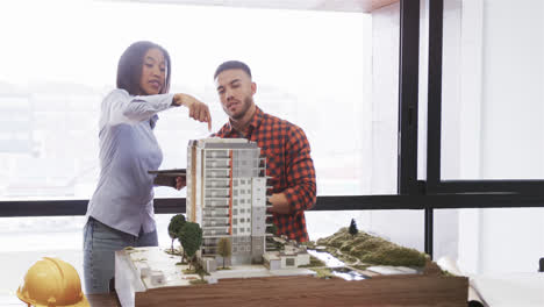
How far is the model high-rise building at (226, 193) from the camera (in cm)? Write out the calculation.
Opposite edges: (231, 138), (231, 264)
Real size: about 36.2 cm
Size in the image = 264 - 138 = 126 px
Focal length: about 600 px
Distance from the camera = focal length * real size / size in the image = 600 * 36.2 / 126 = 172.4 cm
